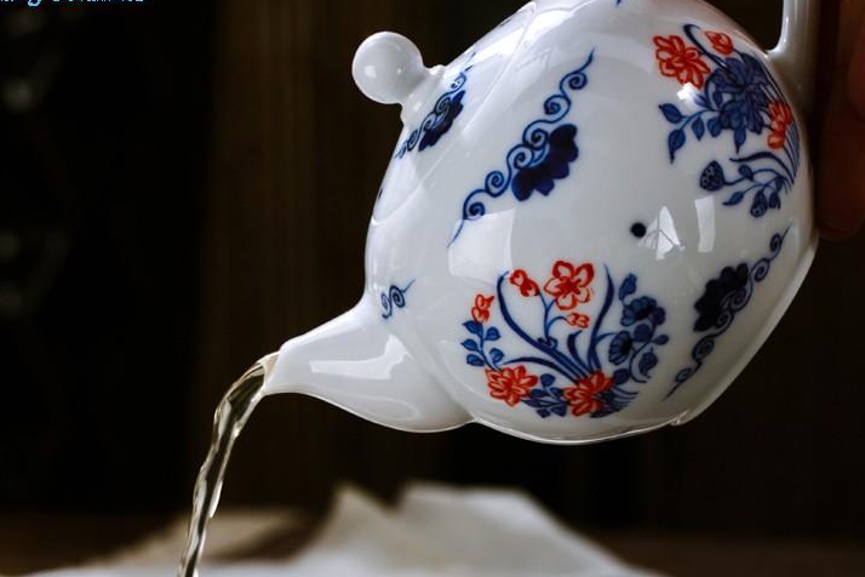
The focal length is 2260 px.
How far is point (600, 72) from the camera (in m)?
0.434
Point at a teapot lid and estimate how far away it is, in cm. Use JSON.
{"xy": [430, 97], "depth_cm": 45.2}
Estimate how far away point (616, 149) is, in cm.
42.8
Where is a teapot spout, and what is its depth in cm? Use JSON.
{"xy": [366, 372], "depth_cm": 46.1}
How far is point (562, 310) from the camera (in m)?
0.434
